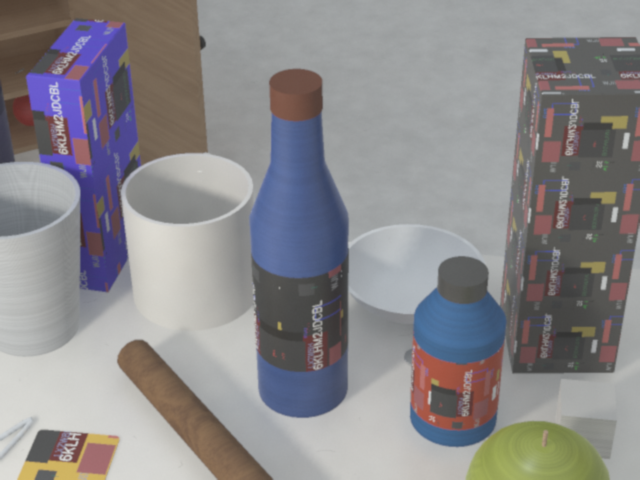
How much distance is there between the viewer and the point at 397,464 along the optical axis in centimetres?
78.9

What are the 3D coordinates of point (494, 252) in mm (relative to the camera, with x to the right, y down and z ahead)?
(329, 24, 2396)

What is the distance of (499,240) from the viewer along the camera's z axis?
242.7 centimetres

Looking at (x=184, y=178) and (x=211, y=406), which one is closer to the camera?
(x=211, y=406)

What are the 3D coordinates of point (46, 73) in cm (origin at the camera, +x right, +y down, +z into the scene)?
(-18.0, -10.9, 83.5)

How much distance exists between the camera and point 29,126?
9.057ft

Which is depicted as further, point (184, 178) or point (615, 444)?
point (184, 178)

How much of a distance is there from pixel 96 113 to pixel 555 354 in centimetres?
34.9

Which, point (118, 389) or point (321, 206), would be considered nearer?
point (321, 206)

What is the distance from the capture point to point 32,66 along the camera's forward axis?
2.703 metres

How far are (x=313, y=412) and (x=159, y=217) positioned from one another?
0.671ft

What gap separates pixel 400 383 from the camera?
849mm

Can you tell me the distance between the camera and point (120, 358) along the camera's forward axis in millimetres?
844

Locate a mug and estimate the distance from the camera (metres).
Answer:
[192, 256], 0.857 metres

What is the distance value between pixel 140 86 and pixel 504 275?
1731mm

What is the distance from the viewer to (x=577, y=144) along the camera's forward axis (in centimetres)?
74.8

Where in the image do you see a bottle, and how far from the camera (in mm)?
(457, 356), 756 mm

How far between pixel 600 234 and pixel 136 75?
6.009 feet

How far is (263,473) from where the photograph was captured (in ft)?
2.466
